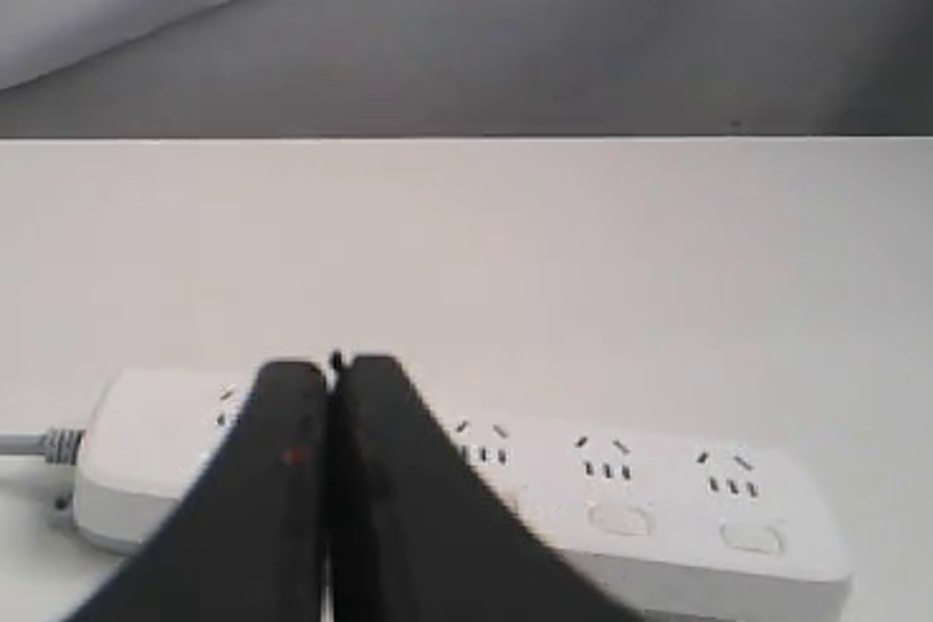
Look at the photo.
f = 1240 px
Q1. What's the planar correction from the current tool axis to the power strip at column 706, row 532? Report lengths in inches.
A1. Right: 4.8 inches and down: 6.9 inches.

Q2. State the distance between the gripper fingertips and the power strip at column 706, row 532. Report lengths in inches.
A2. Approximately 12.2 inches.

